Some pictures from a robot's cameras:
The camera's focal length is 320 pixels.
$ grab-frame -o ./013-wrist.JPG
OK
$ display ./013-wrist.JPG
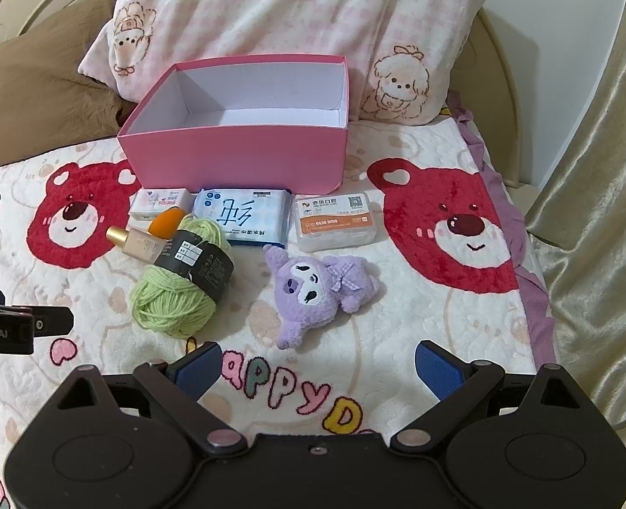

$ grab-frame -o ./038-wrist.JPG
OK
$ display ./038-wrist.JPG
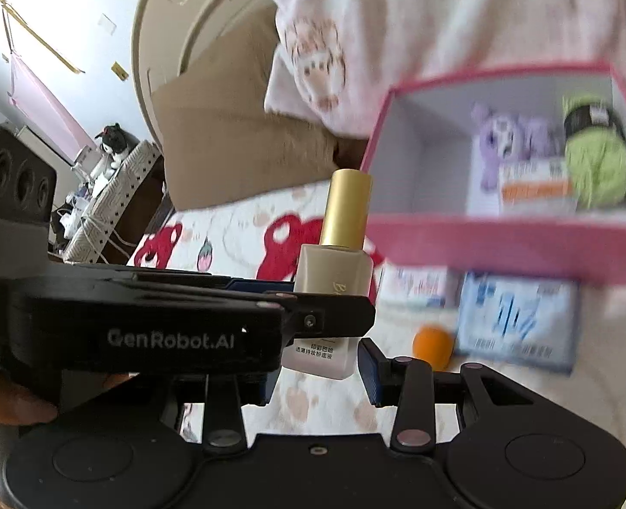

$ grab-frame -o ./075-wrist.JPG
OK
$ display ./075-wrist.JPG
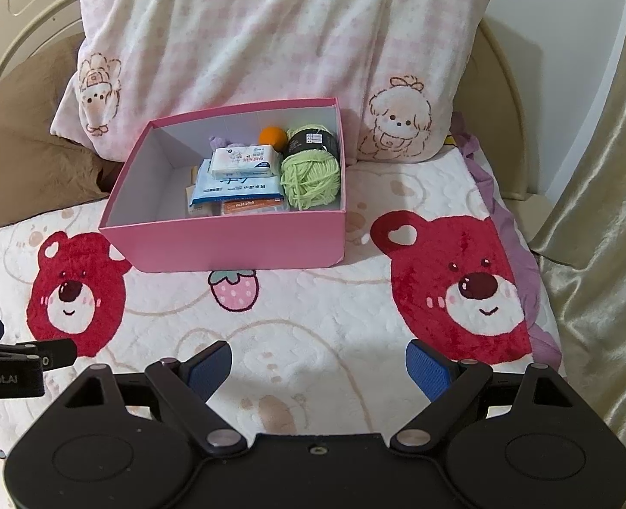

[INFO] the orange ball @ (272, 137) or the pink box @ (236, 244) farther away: The orange ball
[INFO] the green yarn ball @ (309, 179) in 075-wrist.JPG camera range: 379 mm
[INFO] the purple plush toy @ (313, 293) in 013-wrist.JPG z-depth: 293 mm
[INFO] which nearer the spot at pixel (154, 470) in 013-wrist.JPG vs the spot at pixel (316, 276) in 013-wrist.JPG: The spot at pixel (154, 470) in 013-wrist.JPG
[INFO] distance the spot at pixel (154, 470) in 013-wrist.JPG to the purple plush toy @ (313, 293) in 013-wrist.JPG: 252 mm
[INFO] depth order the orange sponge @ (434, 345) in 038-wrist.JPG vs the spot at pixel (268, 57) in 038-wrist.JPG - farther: The spot at pixel (268, 57) in 038-wrist.JPG
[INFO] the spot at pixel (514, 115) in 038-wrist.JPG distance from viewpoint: 300 mm
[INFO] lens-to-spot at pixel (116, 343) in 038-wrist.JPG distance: 63 mm
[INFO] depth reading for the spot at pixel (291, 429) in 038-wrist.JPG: 330 mm
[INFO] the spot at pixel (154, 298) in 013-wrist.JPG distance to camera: 267 mm
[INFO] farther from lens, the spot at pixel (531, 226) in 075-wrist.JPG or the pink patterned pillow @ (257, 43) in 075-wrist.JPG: The spot at pixel (531, 226) in 075-wrist.JPG
